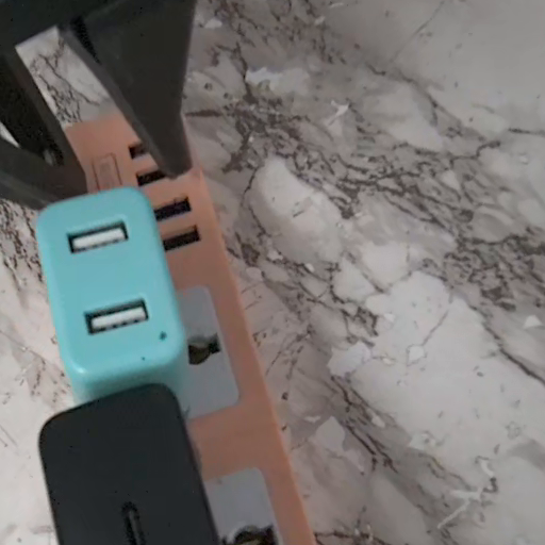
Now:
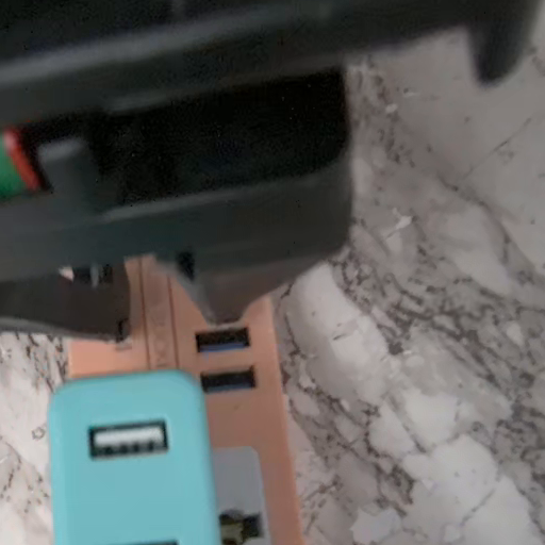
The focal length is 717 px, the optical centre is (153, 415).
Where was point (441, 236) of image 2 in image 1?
[376, 114]
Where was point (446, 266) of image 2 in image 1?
[383, 138]
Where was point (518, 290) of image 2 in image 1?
[450, 144]
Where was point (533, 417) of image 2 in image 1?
[476, 245]
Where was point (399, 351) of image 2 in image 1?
[351, 215]
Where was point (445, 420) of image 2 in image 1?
[398, 263]
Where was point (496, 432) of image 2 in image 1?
[444, 263]
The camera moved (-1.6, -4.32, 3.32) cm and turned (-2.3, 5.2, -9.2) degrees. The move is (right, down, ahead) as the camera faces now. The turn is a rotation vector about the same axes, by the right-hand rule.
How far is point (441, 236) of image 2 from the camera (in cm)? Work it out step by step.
In image 1: (376, 114)
Lens distortion: small, but non-square pixels can throw off triangulation
Depth ≈ 20.6 cm
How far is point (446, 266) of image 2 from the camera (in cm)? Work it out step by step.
In image 1: (383, 138)
Lens distortion: small, but non-square pixels can throw off triangulation
Depth ≈ 20.4 cm
